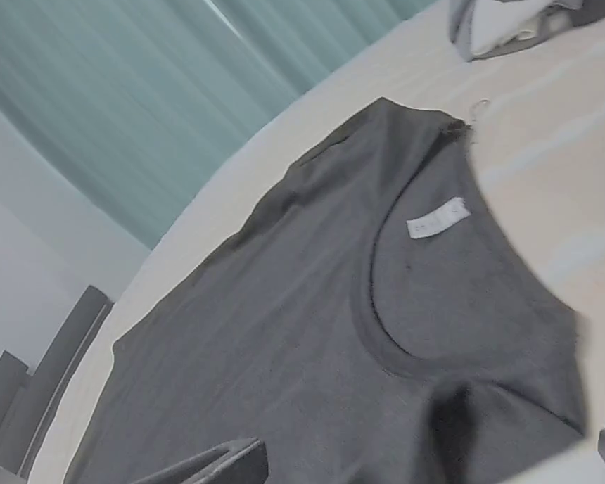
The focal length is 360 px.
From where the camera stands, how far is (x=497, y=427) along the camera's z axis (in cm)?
8.7

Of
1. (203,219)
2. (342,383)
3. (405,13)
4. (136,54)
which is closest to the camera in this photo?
(342,383)

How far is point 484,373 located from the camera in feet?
0.338

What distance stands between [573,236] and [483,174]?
0.078 meters

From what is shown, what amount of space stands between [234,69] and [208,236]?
131.0 centimetres

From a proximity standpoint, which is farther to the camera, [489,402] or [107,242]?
[107,242]

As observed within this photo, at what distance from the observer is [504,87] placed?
231 millimetres

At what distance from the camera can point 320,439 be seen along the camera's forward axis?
14.1 cm

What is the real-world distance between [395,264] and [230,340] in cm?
15.1

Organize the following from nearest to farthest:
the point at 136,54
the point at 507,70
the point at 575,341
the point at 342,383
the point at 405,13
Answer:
the point at 575,341, the point at 342,383, the point at 507,70, the point at 405,13, the point at 136,54

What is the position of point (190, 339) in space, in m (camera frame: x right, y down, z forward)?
(-0.107, 0.089, 0.345)

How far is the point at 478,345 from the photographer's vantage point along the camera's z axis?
0.369 ft

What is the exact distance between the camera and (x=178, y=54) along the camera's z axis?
5.574 ft

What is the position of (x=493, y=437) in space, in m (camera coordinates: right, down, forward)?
(0.052, 0.058, 0.086)

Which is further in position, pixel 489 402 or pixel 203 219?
pixel 203 219

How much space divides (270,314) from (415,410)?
0.148 metres

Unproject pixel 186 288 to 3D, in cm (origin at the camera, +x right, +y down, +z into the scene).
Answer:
(-14.9, 5.7, 47.4)

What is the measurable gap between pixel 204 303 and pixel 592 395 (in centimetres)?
35.5

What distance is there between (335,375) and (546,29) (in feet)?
1.043

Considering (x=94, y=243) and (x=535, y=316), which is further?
(x=94, y=243)

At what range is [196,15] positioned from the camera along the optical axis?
1553mm

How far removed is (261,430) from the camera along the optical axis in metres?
0.177

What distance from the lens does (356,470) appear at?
0.114 meters
